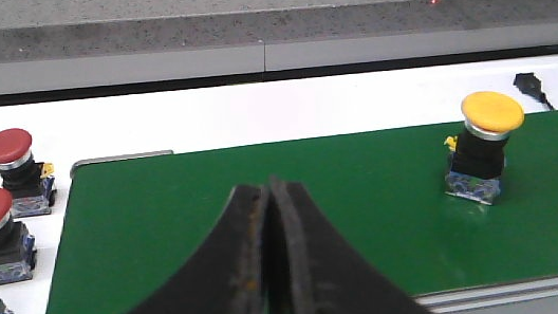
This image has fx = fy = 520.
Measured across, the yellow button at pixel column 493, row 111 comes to 4 cm.
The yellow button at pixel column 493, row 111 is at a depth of 34 cm.
